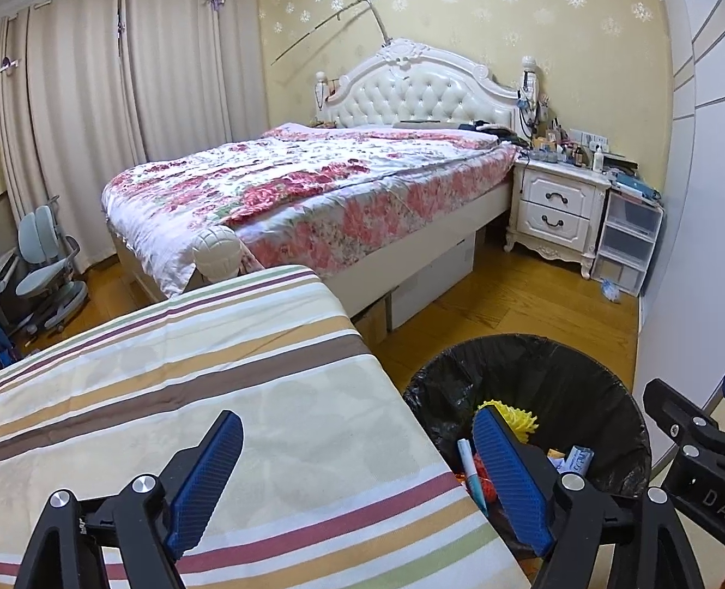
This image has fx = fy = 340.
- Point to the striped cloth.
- (189, 396)
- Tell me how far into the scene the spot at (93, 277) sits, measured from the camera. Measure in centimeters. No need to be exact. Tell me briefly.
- 208cm from the camera.
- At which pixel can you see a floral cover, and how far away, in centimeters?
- (325, 194), 79cm
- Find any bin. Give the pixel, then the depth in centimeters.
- (543, 364), 37cm
